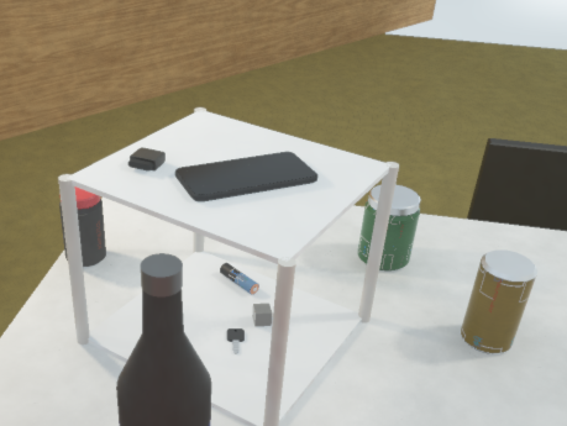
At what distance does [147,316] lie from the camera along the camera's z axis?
483mm

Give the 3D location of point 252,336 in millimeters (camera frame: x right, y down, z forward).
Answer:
(-40, 158, 865)

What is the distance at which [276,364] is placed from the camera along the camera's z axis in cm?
66.9

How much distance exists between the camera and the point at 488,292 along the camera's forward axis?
0.844 meters

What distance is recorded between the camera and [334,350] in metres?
0.855

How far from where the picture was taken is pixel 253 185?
0.723m

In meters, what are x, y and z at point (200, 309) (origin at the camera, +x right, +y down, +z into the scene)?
(-0.111, 0.129, 0.904)

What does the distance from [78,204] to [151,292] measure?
1.627ft

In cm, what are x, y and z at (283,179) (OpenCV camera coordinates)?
(0.0, -3.6, 74.1)

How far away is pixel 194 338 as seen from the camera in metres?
0.851

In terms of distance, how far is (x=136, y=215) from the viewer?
1.117 meters

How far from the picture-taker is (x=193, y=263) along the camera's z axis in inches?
39.24

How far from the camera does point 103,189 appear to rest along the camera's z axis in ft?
2.325
